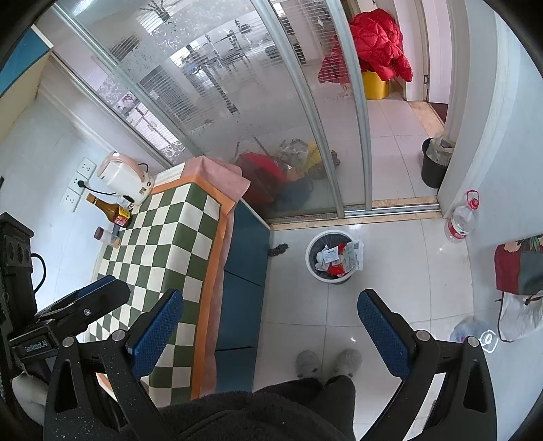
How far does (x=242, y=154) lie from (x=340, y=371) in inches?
44.99

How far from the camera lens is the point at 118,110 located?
1.968 feet

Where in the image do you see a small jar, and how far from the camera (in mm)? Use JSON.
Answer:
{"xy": [108, 236], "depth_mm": 711}

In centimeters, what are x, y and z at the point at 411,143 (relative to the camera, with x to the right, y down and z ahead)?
(109.2, -67.5, 124.7)

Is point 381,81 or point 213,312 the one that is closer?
point 213,312

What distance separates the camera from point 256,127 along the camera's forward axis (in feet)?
2.397

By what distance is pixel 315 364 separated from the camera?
2.997 feet

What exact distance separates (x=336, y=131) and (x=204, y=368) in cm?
100.1

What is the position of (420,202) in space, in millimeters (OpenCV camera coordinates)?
(949, -179, 1066)

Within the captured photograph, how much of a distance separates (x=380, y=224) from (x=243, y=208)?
812 mm

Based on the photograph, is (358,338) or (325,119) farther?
(358,338)

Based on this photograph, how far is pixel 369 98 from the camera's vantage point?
1576 mm

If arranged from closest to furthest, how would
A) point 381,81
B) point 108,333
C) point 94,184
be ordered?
1. point 108,333
2. point 94,184
3. point 381,81

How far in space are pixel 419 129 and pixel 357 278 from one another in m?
1.356

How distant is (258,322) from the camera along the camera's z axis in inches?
42.08

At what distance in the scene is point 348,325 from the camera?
97.6 centimetres

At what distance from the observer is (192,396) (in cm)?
50.2

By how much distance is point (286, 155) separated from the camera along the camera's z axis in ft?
2.804
